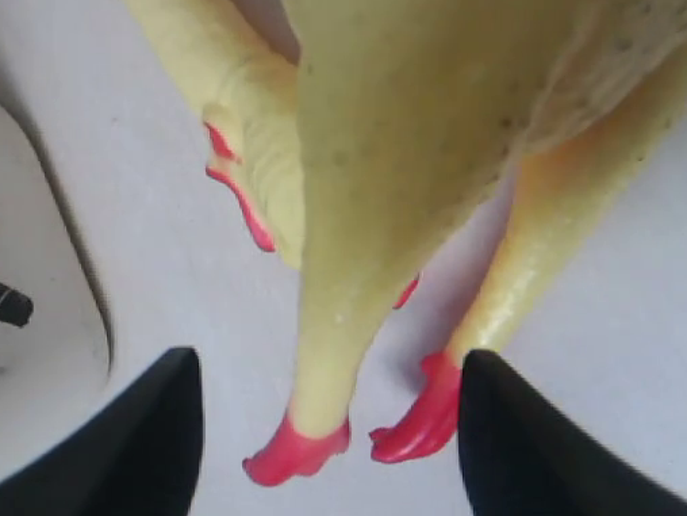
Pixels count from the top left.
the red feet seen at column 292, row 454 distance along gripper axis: 1in.
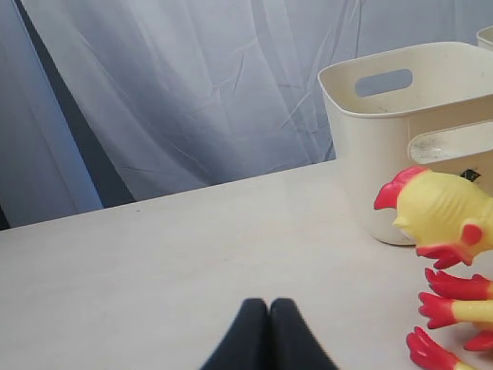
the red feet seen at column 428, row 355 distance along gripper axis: 6in.
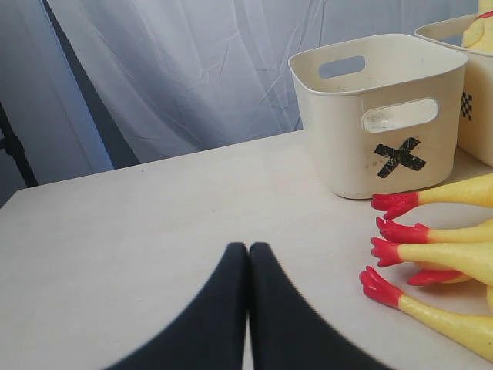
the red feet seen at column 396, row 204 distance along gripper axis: 8in.
